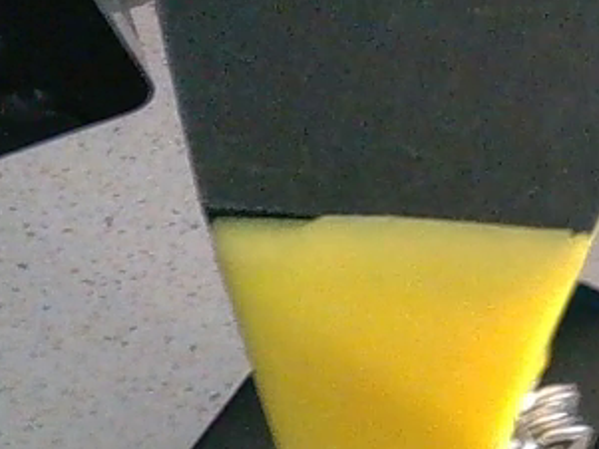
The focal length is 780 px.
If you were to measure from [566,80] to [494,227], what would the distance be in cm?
1.6

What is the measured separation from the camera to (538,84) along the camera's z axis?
0.071 meters

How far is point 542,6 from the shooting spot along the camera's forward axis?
73mm

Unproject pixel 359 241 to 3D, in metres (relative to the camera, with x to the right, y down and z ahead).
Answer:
(0.005, 0.002, 0.070)

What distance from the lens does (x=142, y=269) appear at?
40.2 centimetres

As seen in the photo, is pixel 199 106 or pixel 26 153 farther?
pixel 26 153

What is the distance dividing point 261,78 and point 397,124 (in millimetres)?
13

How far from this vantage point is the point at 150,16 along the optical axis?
53.2cm

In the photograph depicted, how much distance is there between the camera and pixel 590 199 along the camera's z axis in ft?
0.224

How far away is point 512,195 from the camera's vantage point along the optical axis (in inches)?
2.73

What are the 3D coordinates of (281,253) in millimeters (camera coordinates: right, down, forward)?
(-1, 3, 70)

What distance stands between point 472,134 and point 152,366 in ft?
1.038

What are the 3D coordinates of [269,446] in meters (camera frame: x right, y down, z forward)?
(-0.006, 0.044, 0.153)

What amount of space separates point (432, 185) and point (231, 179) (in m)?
0.018

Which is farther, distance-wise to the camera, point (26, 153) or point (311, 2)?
point (26, 153)

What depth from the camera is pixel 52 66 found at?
14.0 cm

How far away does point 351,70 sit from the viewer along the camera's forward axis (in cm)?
7.3

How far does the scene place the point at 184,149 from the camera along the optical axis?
455 millimetres
